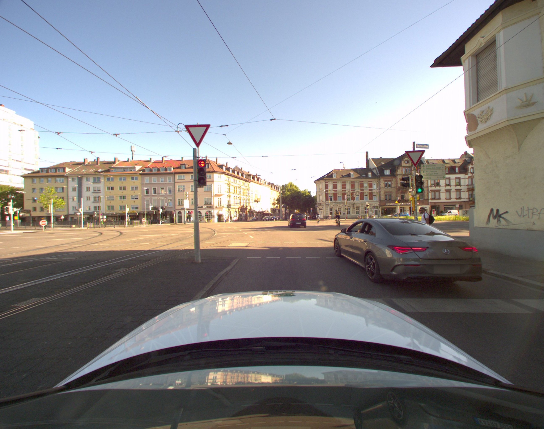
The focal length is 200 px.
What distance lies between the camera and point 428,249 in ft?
11.6

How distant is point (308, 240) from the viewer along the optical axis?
1129cm

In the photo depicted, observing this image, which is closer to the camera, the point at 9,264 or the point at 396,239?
the point at 396,239

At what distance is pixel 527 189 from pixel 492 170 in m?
1.21

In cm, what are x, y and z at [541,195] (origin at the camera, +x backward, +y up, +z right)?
(-563, 49, 735)

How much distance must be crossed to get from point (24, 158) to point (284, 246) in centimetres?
12236

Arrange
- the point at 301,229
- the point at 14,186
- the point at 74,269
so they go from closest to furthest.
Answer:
the point at 74,269 < the point at 301,229 < the point at 14,186

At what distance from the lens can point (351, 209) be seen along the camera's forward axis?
189ft

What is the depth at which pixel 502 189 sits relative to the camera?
6605 millimetres

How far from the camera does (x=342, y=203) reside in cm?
5733

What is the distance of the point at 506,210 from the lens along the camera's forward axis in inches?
256

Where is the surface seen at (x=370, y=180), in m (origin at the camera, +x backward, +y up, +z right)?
(-57.38, 9.20, 26.83)

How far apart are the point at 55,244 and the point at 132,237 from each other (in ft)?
12.4

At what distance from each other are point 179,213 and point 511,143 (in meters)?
63.4

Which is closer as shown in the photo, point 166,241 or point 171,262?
point 171,262

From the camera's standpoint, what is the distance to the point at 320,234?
14.3m

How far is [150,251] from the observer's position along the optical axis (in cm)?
848

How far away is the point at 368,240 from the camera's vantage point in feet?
15.6

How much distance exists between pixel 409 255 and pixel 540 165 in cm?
576

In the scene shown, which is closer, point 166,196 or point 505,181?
point 505,181

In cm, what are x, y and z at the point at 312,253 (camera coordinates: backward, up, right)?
(-770, -151, 138)

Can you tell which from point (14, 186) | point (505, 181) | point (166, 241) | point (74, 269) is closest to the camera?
point (74, 269)

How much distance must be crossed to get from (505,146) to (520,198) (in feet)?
5.54
